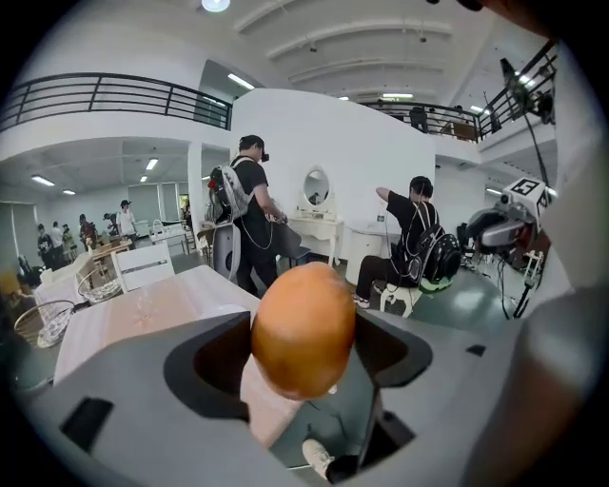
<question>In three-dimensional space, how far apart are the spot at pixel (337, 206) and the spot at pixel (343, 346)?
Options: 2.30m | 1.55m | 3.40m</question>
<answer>2.30m</answer>
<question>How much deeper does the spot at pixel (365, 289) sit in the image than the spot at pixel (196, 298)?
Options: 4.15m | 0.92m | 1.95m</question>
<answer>0.92m</answer>
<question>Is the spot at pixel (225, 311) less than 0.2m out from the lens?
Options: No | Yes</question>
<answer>No</answer>
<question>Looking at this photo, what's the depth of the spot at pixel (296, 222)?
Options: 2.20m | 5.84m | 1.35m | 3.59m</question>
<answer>2.20m</answer>
